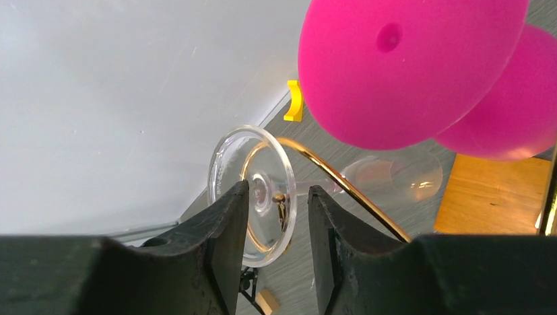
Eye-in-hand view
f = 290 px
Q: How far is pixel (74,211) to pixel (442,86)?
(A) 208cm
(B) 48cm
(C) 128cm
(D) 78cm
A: (D)
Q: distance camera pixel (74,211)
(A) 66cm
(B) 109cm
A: (A)
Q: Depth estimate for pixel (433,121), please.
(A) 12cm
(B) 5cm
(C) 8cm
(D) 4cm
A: (C)
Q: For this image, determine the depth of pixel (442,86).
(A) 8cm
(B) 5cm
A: (A)
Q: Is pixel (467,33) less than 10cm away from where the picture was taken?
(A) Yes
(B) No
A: (A)
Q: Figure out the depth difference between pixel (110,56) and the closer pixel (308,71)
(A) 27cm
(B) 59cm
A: (A)
